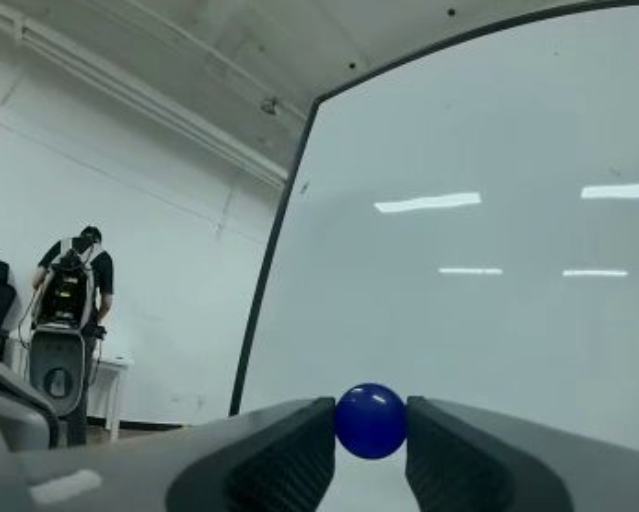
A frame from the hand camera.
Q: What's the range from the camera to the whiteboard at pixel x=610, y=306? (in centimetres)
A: 11.9
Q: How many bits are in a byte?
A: Eight
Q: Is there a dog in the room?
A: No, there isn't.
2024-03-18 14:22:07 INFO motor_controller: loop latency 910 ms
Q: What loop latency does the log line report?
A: The log line reports a loop latency of 910 ms.
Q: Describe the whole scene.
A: Two dark gripper fingers hold a small shiny blue item in front of a large whiteboard that reflects the ceiling lights. To the left, a person wearing a backpack-like rig stands near a white table, with a pale wall behind them and pipes running overhead.
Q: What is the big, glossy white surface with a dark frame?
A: A whiteboard
